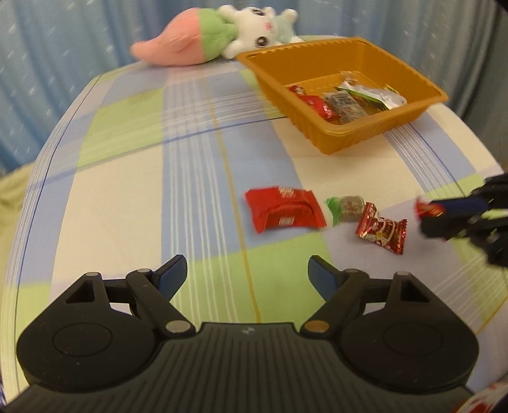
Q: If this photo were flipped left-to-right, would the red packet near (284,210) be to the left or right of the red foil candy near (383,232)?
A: right
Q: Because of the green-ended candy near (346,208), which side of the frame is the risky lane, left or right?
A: right
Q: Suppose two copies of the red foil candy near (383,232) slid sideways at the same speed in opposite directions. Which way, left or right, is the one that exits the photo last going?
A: left
